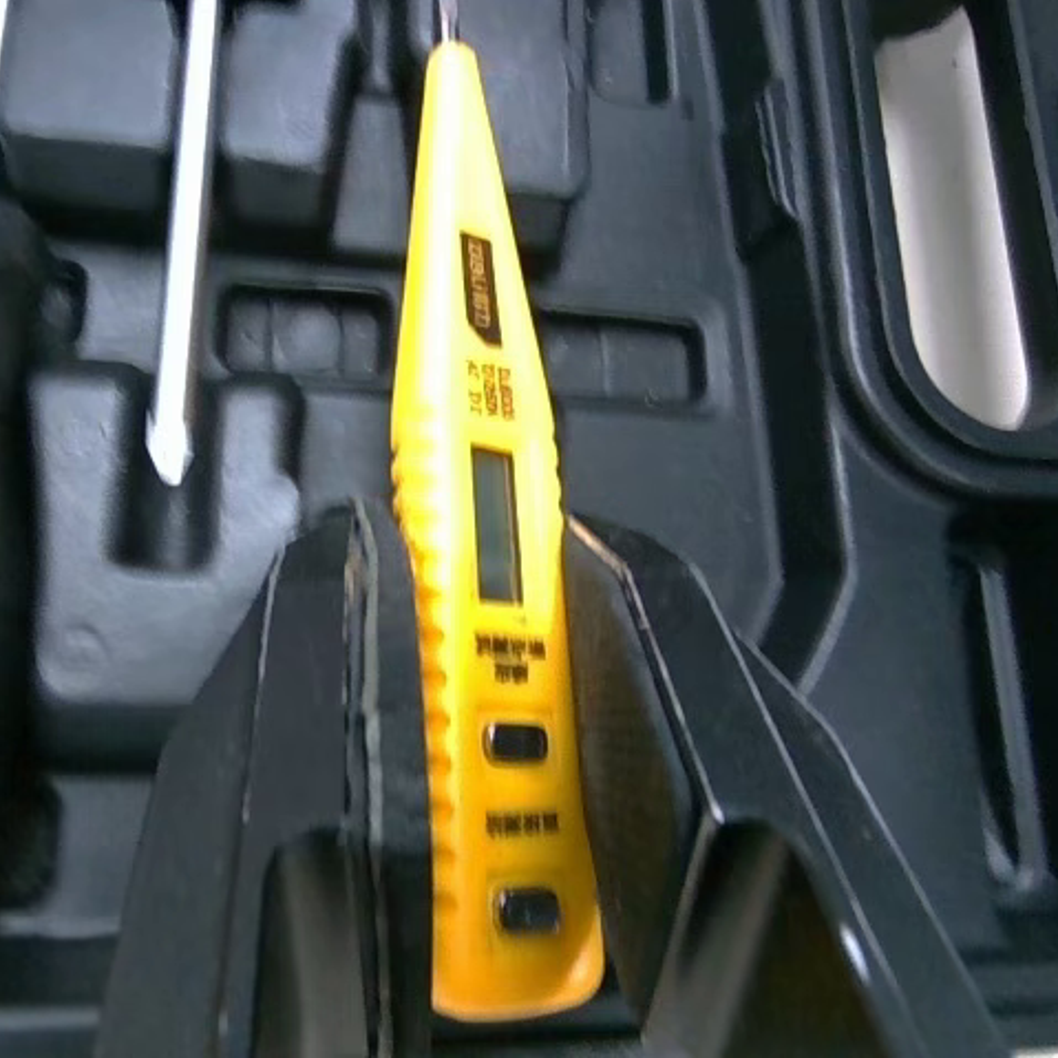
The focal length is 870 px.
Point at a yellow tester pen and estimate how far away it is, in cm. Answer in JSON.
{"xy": [471, 416], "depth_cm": 9.6}
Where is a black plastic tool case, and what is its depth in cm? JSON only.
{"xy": [917, 559], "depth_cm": 11.7}
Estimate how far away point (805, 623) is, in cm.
11.5
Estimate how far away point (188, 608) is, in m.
0.096
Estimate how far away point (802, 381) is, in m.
0.121
